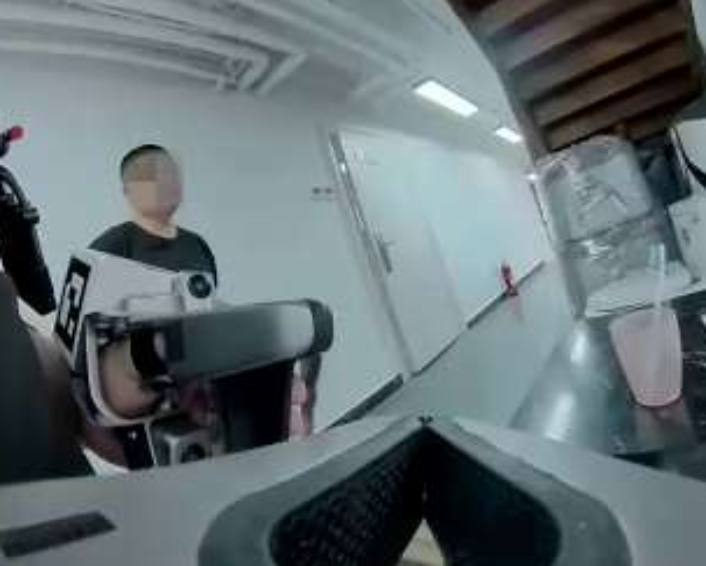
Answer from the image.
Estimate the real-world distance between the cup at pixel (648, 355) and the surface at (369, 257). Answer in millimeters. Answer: 2312 mm
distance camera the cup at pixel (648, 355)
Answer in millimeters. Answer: 289 mm
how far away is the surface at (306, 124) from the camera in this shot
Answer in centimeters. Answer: 246.0 cm
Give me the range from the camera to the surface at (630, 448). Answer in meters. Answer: 0.261 m
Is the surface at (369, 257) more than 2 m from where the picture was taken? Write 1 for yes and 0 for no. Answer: 1
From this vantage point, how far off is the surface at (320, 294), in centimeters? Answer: 221.2 cm
